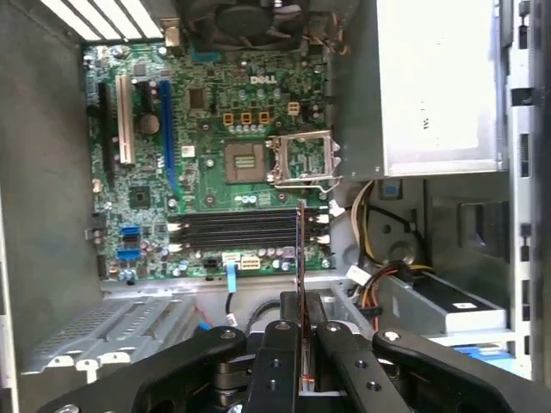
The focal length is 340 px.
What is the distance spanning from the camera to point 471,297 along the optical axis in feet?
0.822

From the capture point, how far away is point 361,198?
13.88 inches

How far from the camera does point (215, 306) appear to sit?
0.376 metres

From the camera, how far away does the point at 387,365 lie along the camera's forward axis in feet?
0.337

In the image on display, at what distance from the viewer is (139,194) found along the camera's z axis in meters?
0.352

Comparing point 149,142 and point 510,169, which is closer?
point 510,169

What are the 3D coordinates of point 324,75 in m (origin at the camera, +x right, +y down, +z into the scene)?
(0.051, -0.143, 0.358)

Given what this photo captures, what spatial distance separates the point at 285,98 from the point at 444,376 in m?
0.309

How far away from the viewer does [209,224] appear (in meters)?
0.352

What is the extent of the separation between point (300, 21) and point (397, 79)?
0.305 ft

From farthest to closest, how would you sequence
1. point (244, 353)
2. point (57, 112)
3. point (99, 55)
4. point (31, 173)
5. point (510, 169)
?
point (99, 55), point (57, 112), point (31, 173), point (510, 169), point (244, 353)

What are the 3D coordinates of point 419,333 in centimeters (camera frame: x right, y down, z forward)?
(11.1, 9.5, 26.1)

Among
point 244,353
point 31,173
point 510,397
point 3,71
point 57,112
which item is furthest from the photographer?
point 57,112

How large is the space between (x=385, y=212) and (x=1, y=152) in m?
0.340

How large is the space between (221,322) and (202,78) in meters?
0.262

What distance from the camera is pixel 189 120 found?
35.1cm

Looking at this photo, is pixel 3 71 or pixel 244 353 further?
pixel 3 71

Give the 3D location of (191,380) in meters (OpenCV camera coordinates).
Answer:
(-0.024, 0.049, 0.097)

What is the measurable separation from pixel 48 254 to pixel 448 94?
32.3cm

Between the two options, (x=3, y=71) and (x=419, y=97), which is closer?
(x=419, y=97)

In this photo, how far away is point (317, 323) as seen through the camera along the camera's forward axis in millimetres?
128

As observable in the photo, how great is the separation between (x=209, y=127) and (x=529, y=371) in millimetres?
330

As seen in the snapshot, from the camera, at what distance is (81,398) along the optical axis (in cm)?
7.7
